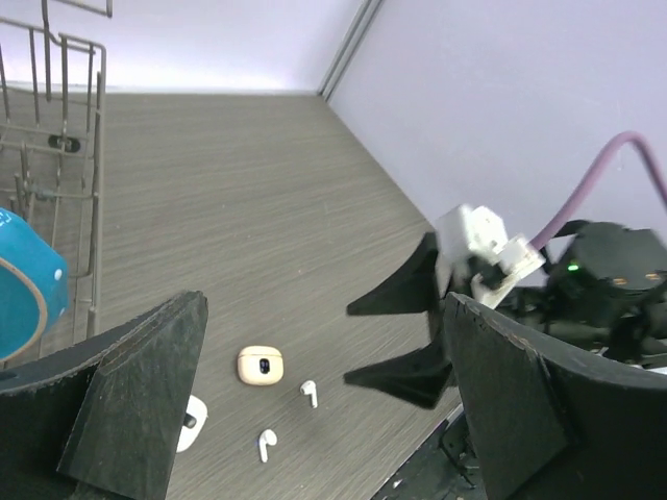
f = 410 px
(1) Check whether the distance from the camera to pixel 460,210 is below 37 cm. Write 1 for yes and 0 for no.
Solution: 1
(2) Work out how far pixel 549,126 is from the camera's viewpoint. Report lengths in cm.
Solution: 69.9 cm
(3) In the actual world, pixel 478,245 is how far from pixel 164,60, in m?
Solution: 0.676 m
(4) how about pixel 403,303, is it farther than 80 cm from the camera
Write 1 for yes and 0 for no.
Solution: 0
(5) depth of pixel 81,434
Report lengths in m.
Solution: 0.075 m
